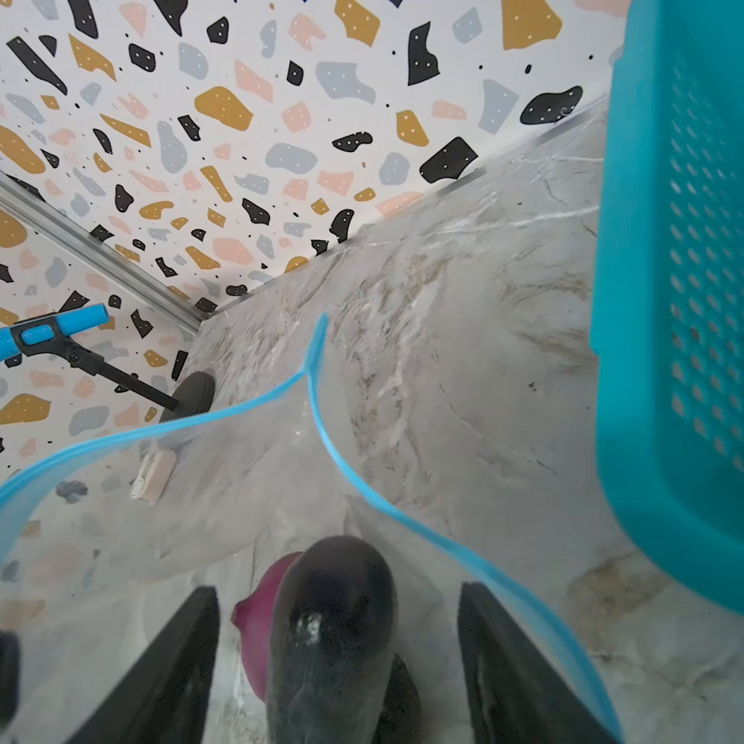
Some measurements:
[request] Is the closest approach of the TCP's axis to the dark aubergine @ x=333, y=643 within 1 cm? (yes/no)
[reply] no
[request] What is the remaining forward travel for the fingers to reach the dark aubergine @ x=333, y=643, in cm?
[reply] Moving straight along its axis, the tool tip reaches the level of the dark aubergine @ x=333, y=643 after 1.4 cm.
